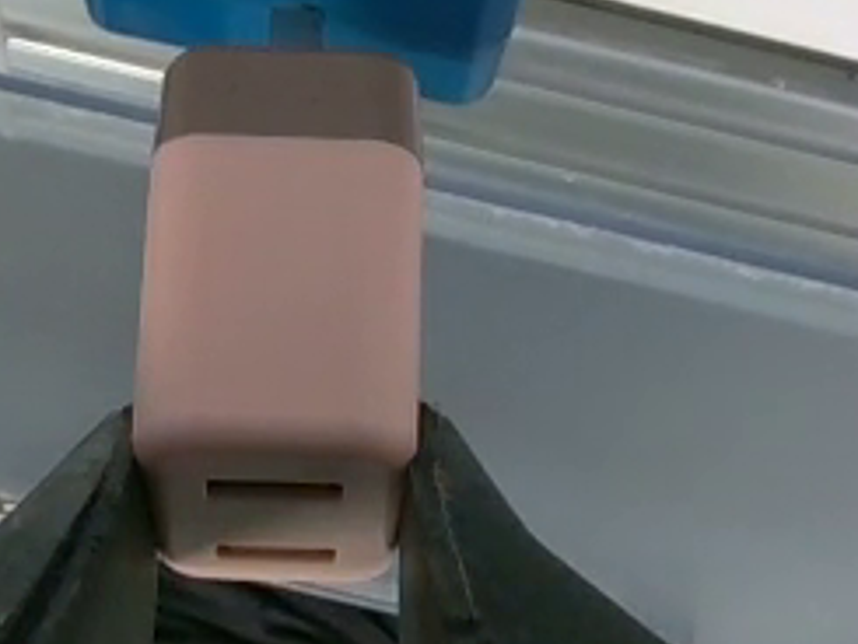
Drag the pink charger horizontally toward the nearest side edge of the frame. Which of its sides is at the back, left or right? Right
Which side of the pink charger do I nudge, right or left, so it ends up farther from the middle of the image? Right
